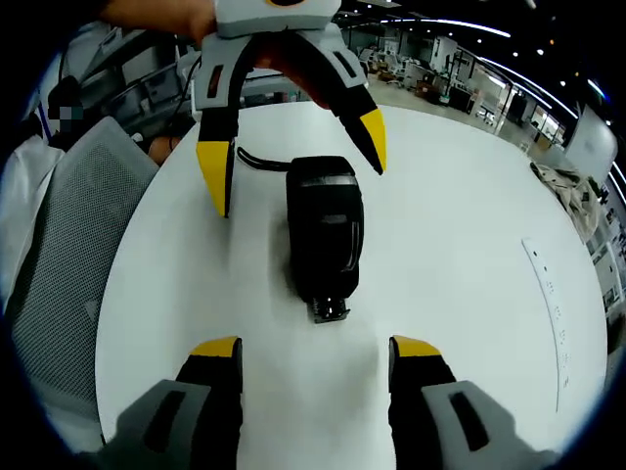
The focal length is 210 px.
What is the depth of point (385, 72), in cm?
326.7
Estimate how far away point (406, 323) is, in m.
0.147
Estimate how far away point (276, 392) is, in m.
0.117
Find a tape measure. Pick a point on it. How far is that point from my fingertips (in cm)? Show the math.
Where the fingertips would meet: pixel (323, 336), depth: about 12.5 cm
Tape measure: pixel (325, 230), depth: about 11.1 cm
Forward = object depth - fingertip depth = 11.1 - 12.5 = -1.4 cm
Right of the fingertips: about 0.0 cm
Down from the fingertips: about -6.8 cm
Distance = sqrt(forward^2 + right^2 + down^2) = sqrt((-1.4)^2 + 0.0^2 + (-6.8)^2) = 6.9 cm
